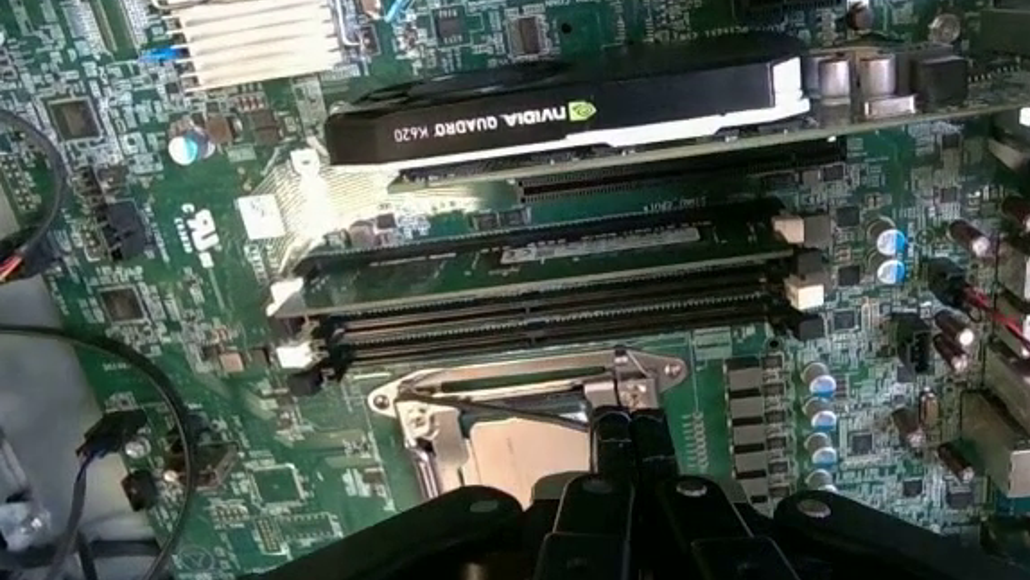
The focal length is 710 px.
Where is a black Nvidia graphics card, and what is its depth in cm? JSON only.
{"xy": [643, 94], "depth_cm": 12.5}
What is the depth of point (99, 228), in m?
0.213
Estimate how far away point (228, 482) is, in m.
0.245
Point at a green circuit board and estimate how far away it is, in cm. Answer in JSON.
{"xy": [320, 469], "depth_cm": 24.2}
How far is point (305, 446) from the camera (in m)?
0.239
